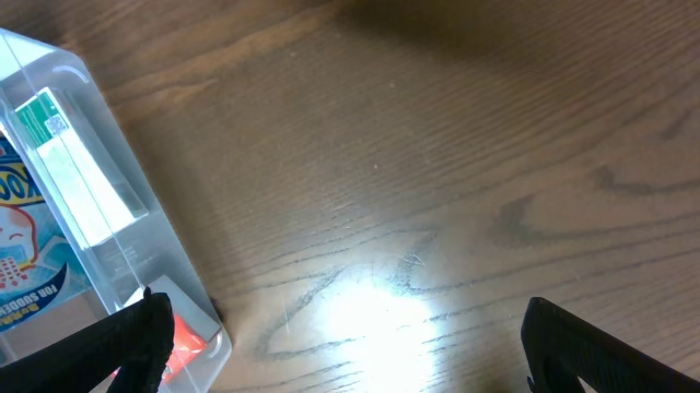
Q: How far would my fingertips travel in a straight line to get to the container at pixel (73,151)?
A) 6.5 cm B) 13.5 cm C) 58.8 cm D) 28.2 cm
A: D) 28.2 cm
